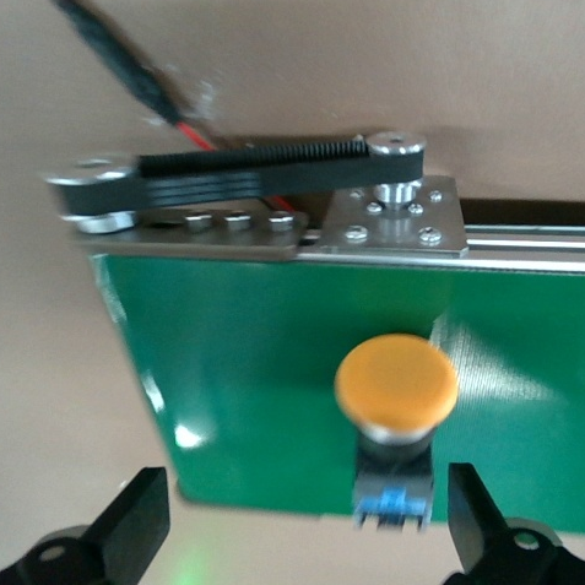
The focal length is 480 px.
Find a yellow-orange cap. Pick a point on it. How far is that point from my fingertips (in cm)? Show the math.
Where the fingertips would meet: at (311, 475), depth ≈ 16.4 cm
Yellow-orange cap: at (395, 385), depth ≈ 15.9 cm
Ahead = object depth − fingertip depth = 15.9 − 16.4 = -0.5 cm
Right of the fingertips ≈ 2.8 cm
Down from the fingertips ≈ -3.2 cm
Total distance = √(ahead² + right² + down²) = √((-0.5)² + 2.8² + (-3.2)²) = 4.3 cm
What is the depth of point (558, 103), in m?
0.18
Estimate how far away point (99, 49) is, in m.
0.19
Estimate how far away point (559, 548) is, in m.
0.10
